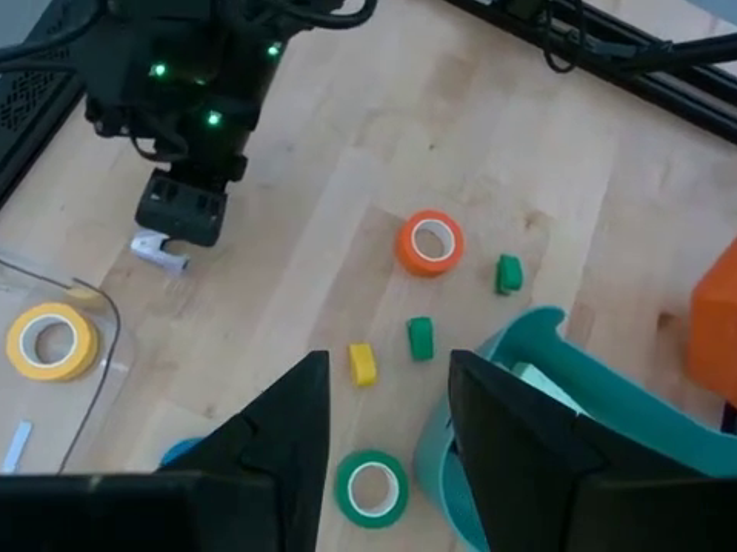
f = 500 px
In this photo, does point <368, 349> lie less than 20 cm from the point the shot was taken from?
A: Yes
B: No

B

In this photo, does point <19, 279> lie less than 80 cm from the point the shot was taken from?
A: Yes
B: No

A

In this photo, does point <106, 117> lie less than 50 cm from the point the shot was taken from?
A: No
B: Yes

B

In this photo, does point <394, 128> lie less than 30 cm from the point the shot was taken from?
A: No
B: Yes

A

In this photo, does point <176, 194> lie less than 20 cm from the point the shot was taken from?
A: Yes
B: No

B

